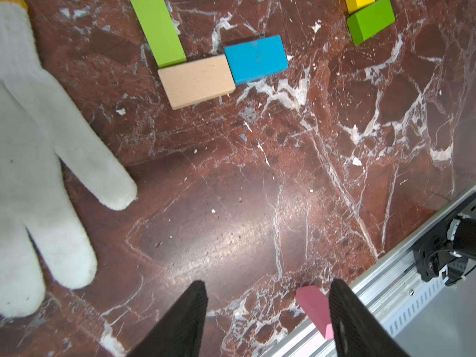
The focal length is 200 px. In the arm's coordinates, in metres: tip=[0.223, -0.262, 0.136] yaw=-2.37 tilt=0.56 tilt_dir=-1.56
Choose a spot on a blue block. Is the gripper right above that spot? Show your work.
Blue block: at (258, 60)
Going straight down, the gripper lands at: (220, 219)
Offset right in the image ≈ 0.035 m
Offset up in the image ≈ 0.147 m
Image right, in the arm's axes = (cos(yaw), sin(yaw)) = (cos(-2.37), sin(-2.37)) = (-0.717, -0.697)
Image up, in the arm's axes = (-sin(yaw), cos(yaw)) = (0.697, -0.717)
Move = offset right × image right + offset up × image up = 0.035 × (-0.717, -0.697) + 0.147 × (0.697, -0.717) = (0.077, -0.130) m
Target = tip + move = (0.223, -0.262) + (0.077, -0.130) = (0.300, -0.392) m
Length of the move = √(0.077² + (-0.130)²) = 0.151 m
Lined up (within 0.02 m)? 0.151 ≥ 0.02, so no
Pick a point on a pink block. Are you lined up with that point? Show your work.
Pink block: at (312, 301)
Going straight down, the gripper lands at: (220, 219)
Offset right in the image ≈ 0.097 m
Offset up in the image ≈ -0.096 m
Image right, in the arm's axes = (cos(yaw), sin(yaw)) = (cos(-2.37), sin(-2.37)) = (-0.717, -0.697)
Image up, in the arm's axes = (-sin(yaw), cos(yaw)) = (0.697, -0.717)
Move = offset right × image right + offset up × image up = 0.097 × (-0.717, -0.697) + (-0.096) × (0.697, -0.717) = (-0.136, 0.001) m
Target = tip + move = (0.223, -0.262) + (-0.136, 0.001) = (0.087, -0.261) m
Length of the move = √((-0.136)² + 0.001²) = 0.136 m
Lined up (within 0.02 m)? 0.136 ≥ 0.02, so no
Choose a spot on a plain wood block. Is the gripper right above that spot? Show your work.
Plain wood block: at (198, 81)
Going straight down, the gripper lands at: (220, 219)
Offset right in the image ≈ -0.020 m
Offset up in the image ≈ 0.121 m
Image right, in the arm's axes = (cos(yaw), sin(yaw)) = (cos(-2.37), sin(-2.37)) = (-0.717, -0.697)
Image up, in the arm's axes = (-sin(yaw), cos(yaw)) = (0.697, -0.717)
Move = offset right × image right + offset up × image up = -0.020 × (-0.717, -0.697) + 0.121 × (0.697, -0.717) = (0.099, -0.073) m
Target = tip + move = (0.223, -0.262) + (0.099, -0.073) = (0.322, -0.335) m
Length of the move = √(0.099² + (-0.073)²) = 0.123 m
Lined up (within 0.02 m)? 0.123 ≥ 0.02, so no
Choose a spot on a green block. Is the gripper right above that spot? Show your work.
Green block: at (372, 18)
Going straight down, the gripper lands at: (220, 219)
Offset right in the image ≈ 0.182 m
Offset up in the image ≈ 0.214 m
Image right, in the arm's axes = (cos(yaw), sin(yaw)) = (cos(-2.37), sin(-2.37)) = (-0.717, -0.697)
Image up, in the arm's axes = (-sin(yaw), cos(yaw)) = (0.697, -0.717)
Move = offset right × image right + offset up × image up = 0.182 × (-0.717, -0.697) + 0.214 × (0.697, -0.717) = (0.019, -0.280) m
Target = tip + move = (0.223, -0.262) + (0.019, -0.280) = (0.242, -0.542) m
Length of the move = √(0.019² + (-0.280)²) = 0.281 m
Lined up (within 0.02 m)? 0.281 ≥ 0.02, so no
